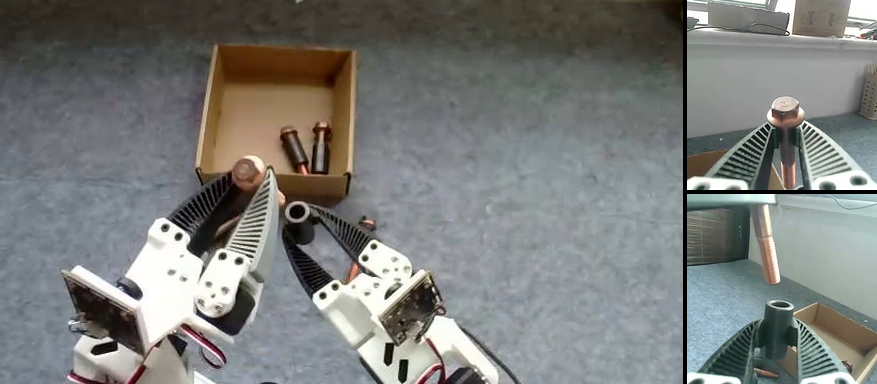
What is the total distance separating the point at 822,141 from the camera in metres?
0.10

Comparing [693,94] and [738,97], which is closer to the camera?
[693,94]

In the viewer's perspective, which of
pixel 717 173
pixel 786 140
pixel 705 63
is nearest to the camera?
pixel 717 173

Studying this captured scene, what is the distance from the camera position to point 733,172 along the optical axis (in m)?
0.09

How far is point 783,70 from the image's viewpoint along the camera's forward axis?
54.2 cm

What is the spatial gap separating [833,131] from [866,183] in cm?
52.0

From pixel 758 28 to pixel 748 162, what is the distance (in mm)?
400

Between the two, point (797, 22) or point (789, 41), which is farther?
point (797, 22)

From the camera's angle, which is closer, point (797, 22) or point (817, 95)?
point (797, 22)

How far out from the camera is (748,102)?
21.07 inches

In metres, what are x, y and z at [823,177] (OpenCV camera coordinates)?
(0.016, 0.033, 0.077)

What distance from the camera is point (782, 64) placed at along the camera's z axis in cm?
53.3

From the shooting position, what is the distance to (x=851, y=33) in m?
0.72

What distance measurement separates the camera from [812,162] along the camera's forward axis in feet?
0.29

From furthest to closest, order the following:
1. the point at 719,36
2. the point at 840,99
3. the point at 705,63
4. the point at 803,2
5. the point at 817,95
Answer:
the point at 840,99 → the point at 817,95 → the point at 803,2 → the point at 705,63 → the point at 719,36

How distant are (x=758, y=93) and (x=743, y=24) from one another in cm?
18.5

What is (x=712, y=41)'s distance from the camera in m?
0.42

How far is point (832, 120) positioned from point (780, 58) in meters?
0.28

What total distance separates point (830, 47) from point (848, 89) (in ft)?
0.64

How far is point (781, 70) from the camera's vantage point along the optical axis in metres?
0.54

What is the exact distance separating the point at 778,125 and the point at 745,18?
0.37m

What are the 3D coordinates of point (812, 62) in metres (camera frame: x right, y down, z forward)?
(0.091, -0.096, 0.568)

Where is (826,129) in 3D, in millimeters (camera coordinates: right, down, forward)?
(135, 105, 583)
